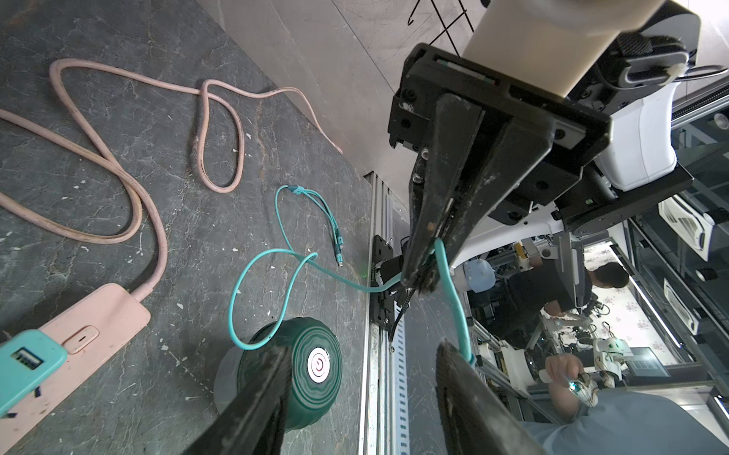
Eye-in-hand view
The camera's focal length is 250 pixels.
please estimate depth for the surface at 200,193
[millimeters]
321 mm
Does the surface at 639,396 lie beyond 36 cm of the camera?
Yep
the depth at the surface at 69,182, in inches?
9 in
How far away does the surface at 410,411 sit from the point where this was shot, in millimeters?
466 mm
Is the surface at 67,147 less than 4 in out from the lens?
Nope
